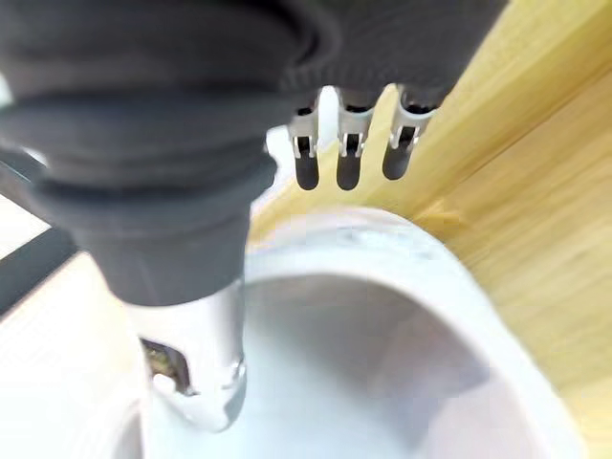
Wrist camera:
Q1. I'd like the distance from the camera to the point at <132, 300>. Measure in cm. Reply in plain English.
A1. 6.2 centimetres.

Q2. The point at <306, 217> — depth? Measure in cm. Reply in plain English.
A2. Its depth is about 14.3 centimetres.

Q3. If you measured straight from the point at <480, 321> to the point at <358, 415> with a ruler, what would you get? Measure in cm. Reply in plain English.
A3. They're about 6.3 centimetres apart.

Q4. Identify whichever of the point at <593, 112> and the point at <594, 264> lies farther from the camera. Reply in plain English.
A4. Farther: the point at <593, 112>

